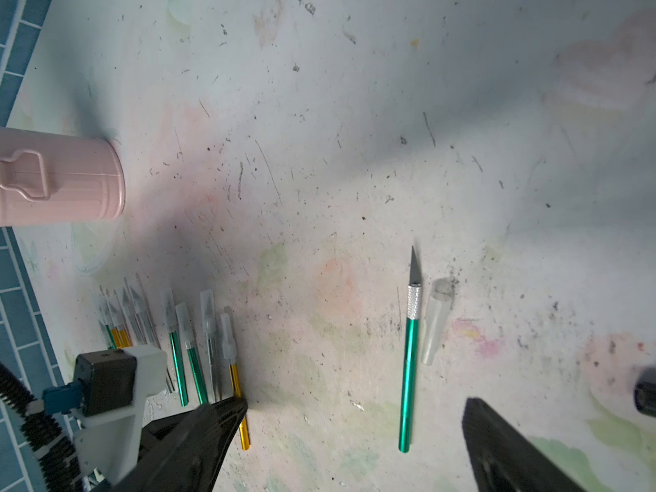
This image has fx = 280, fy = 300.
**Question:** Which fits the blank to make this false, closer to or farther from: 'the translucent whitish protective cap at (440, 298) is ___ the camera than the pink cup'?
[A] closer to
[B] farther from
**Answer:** B

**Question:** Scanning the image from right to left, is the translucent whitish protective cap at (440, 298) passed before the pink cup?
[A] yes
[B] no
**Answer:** A

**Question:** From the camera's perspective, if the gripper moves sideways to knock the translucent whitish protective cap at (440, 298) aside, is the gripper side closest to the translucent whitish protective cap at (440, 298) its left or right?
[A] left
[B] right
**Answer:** B

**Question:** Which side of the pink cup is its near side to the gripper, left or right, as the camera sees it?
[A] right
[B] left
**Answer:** A

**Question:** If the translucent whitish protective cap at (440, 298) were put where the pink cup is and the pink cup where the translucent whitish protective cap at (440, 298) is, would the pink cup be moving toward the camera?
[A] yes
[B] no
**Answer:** A

